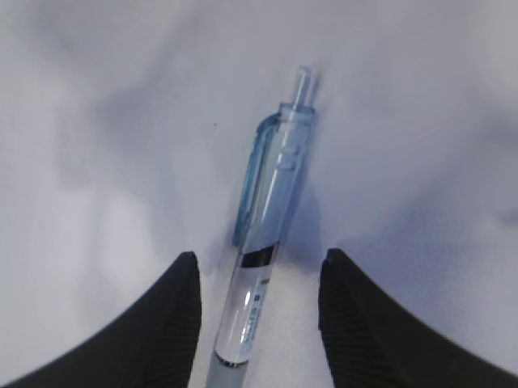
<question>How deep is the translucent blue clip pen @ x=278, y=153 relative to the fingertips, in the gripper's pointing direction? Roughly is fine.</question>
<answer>13 mm</answer>
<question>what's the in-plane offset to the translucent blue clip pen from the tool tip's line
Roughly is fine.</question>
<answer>7 mm right / 30 mm up</answer>
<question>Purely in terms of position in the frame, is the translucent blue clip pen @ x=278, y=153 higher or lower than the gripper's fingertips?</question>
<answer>higher</answer>
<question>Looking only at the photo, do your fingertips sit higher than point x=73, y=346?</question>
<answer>yes</answer>
